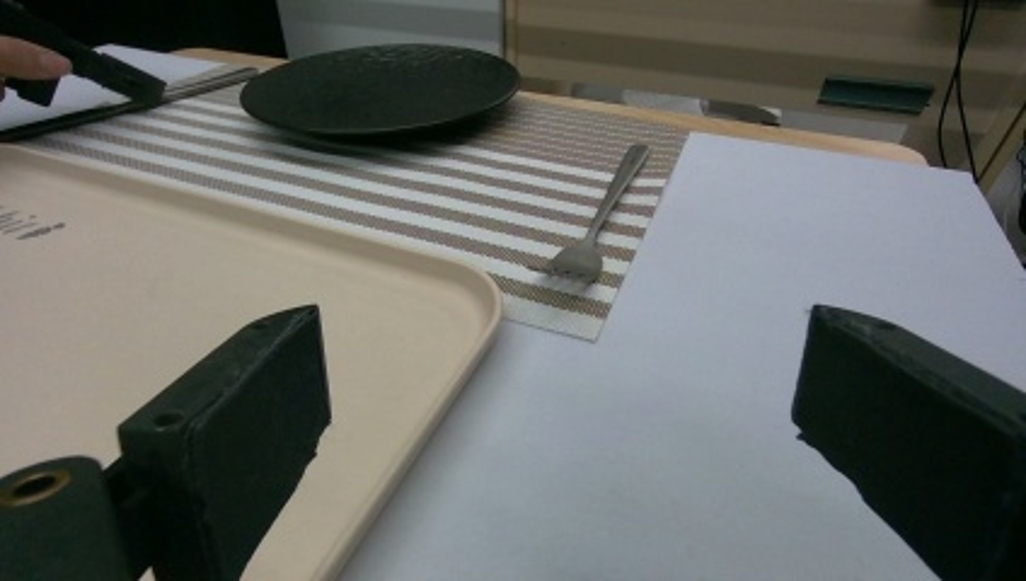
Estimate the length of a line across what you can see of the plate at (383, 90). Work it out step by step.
Actual size ≈ 20.0 cm
Opposite edges: (240, 103), (517, 77)
Size in the image = √((517 - 240)² + (103 - 77)²) = 278 px
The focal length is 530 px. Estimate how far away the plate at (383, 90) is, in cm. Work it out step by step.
Distance = focal length · actual size / size in the image = 530 · 20.0 / 278 = 38.1 cm
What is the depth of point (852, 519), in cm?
15.3
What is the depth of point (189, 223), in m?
0.275
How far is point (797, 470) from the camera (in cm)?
16.5
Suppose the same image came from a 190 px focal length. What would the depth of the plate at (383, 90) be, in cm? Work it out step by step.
Distance = focal length · actual size / size in the image = 190 · 20.0 / 278 = 13.7 cm
